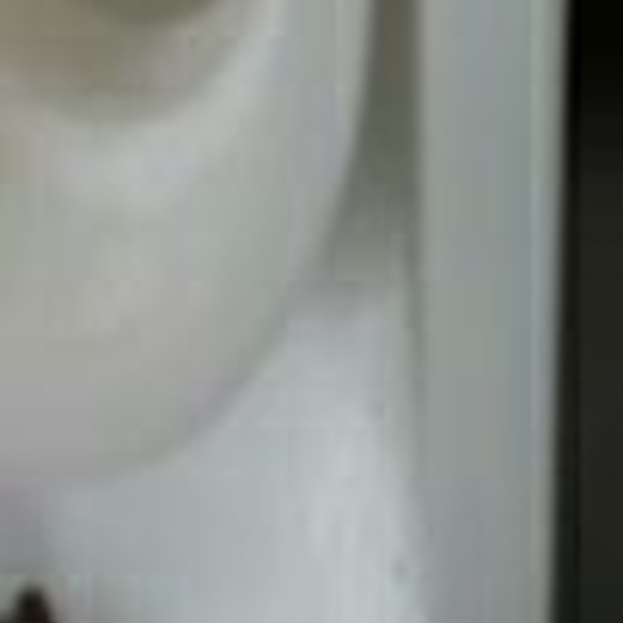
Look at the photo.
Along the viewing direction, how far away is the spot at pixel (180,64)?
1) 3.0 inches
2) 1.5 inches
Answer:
1) 3.0 inches
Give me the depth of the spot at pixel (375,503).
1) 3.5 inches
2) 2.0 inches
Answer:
1) 3.5 inches
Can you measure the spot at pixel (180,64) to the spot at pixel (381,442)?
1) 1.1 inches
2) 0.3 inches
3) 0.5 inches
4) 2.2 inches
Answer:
1) 1.1 inches
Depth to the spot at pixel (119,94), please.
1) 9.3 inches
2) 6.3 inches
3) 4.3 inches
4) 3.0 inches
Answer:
4) 3.0 inches
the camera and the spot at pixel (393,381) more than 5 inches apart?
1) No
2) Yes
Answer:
1) No
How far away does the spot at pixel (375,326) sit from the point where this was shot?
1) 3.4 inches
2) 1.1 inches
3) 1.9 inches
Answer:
1) 3.4 inches
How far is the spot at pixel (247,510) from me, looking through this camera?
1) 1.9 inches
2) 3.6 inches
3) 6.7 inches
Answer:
2) 3.6 inches
